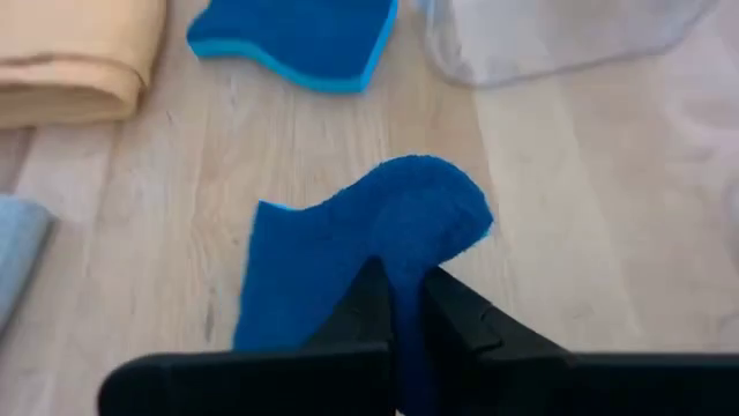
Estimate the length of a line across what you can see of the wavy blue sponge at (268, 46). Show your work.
Real span ≈ 11.2 cm
Edges: (191, 46), (383, 46)
Span in the image = 383 - 191 = 192 px
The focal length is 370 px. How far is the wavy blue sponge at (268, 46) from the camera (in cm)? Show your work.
Distance = focal length · real span / span in the image = 370 · 11.2 / 192 = 21.6 cm
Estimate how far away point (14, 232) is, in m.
0.17
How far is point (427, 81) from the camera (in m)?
0.21
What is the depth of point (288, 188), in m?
0.19
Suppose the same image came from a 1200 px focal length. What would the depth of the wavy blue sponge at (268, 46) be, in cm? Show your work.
Distance = focal length · real span / span in the image = 1200 · 11.2 / 192 = 70.0 cm
